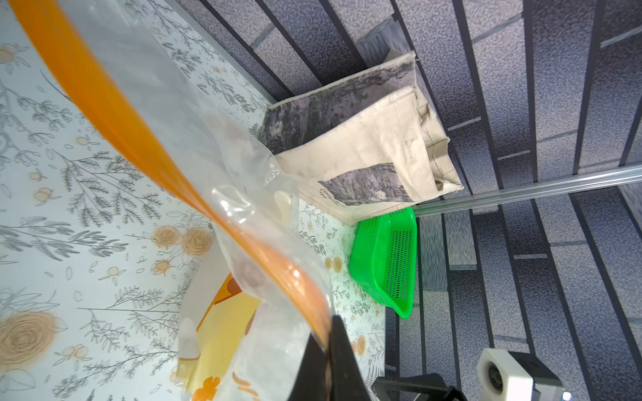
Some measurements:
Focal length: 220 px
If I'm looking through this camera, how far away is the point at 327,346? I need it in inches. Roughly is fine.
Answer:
3 in
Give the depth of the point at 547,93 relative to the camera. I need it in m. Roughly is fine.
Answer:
0.47 m
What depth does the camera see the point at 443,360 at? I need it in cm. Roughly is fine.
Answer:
67 cm
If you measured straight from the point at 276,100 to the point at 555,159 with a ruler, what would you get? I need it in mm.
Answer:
761 mm
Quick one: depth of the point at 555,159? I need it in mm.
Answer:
610 mm
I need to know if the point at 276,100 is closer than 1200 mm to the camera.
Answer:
Yes
